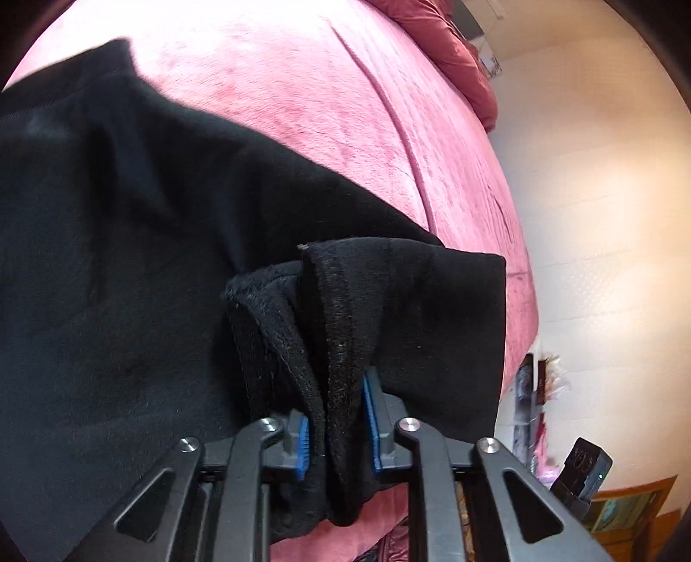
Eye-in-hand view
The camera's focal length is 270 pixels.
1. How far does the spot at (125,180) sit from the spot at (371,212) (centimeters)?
13.8 centimeters
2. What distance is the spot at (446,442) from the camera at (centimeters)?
7.2 centimeters
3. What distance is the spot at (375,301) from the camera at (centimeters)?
12.2 centimeters
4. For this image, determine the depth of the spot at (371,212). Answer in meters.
0.158 meters
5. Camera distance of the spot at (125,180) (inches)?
3.0 inches
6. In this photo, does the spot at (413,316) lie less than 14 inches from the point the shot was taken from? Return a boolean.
True
